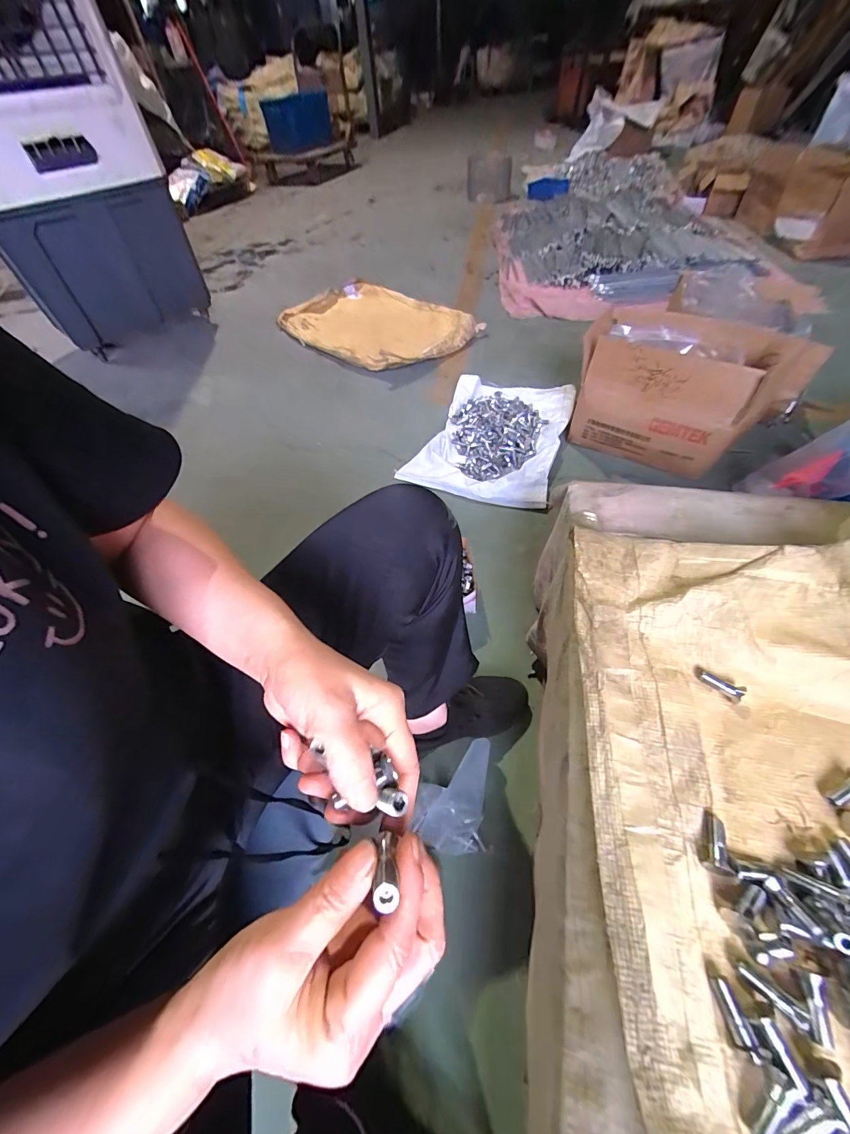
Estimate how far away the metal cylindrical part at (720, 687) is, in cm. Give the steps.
Edge pixels: (695, 673), (744, 697)
Physical size ≈ 5.1 cm
Apparent size = √((744 - 695)² + (697 - 673)²) = 55 px
Focal length ≈ 400 px
Distance = focal length · physical size / apparent size = 400 · 5.1 / 55 = 37.1 cm
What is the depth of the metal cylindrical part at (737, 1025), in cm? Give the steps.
Edge pixels: (715, 975), (758, 1064)
Physical size ≈ 6.1 cm
Apparent size = √((758 - 715)² + (1064 - 975)²) = 99 px
Distance = focal length · physical size / apparent size = 400 · 6.1 / 99 = 24.6 cm
